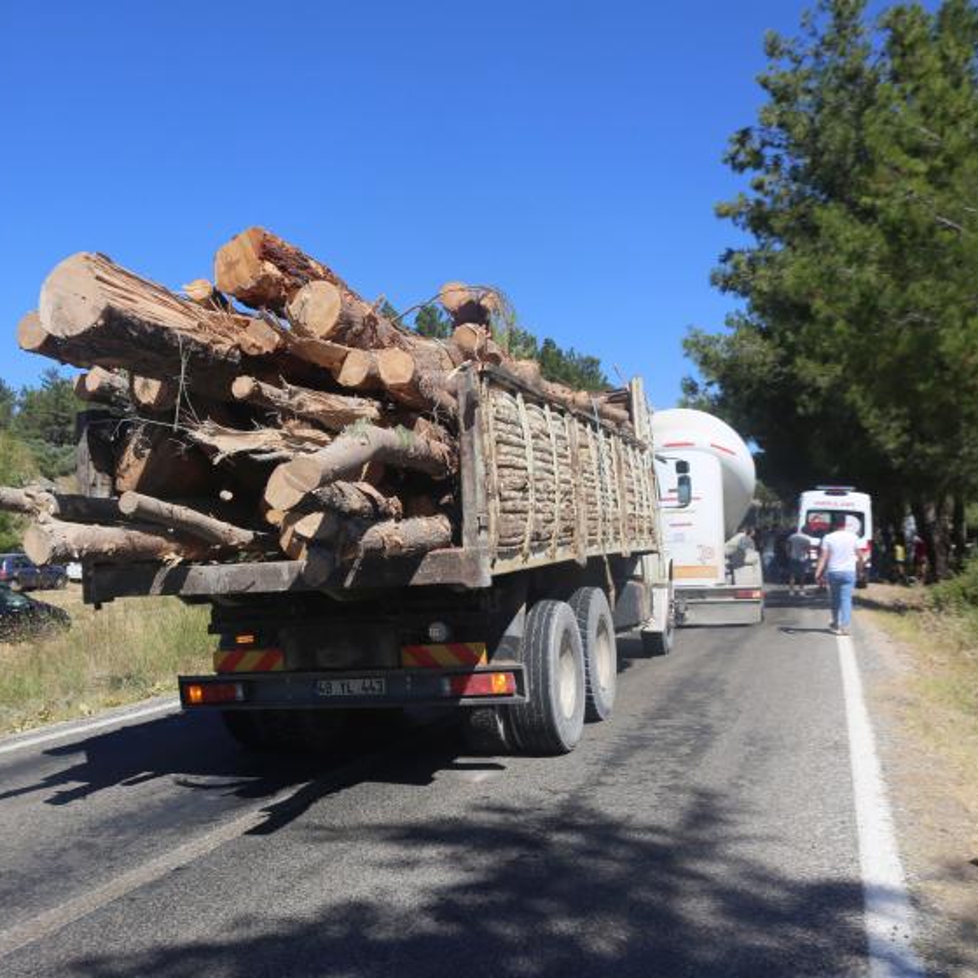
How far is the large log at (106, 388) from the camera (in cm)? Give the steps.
Edge pixels: (75, 382), (130, 391)
Physical size ≈ 32.3 cm
Size in the image = √((130 - 75)² + (391 - 382)²) = 56 px
Focal length ≈ 1070 px
Distance = focal length · physical size / size in the image = 1070 · 32.3 / 56 = 617.2 cm
